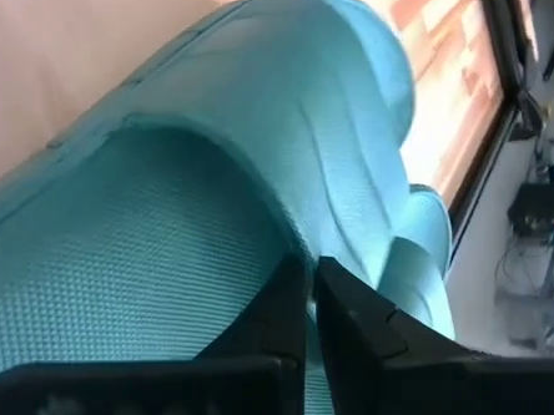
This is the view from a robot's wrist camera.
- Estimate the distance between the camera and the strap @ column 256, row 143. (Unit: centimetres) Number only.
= 10.4
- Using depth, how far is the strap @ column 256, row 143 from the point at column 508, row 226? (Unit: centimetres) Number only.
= 341.8
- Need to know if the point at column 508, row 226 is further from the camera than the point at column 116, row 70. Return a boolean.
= true
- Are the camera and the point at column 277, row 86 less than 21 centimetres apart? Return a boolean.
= true
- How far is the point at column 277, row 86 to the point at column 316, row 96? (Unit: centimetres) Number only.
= 1.5
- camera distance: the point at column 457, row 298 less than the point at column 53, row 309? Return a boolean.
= false
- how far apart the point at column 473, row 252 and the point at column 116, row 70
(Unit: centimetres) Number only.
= 278.7
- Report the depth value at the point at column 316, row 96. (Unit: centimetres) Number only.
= 12.6
